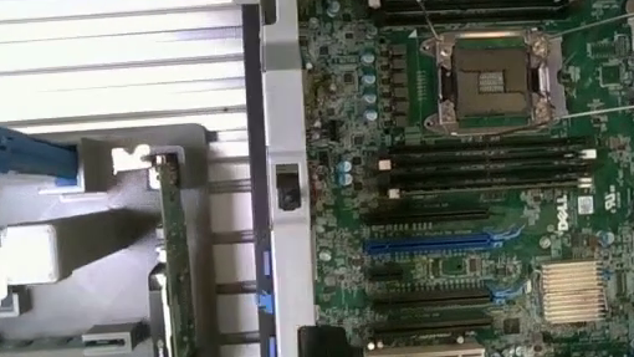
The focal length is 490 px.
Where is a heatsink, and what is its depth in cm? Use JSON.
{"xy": [574, 297], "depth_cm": 35.2}
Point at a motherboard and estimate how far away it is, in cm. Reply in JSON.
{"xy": [494, 116], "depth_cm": 35.7}
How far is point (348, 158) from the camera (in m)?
0.359
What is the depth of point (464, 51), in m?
0.356
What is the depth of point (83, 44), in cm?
37.5
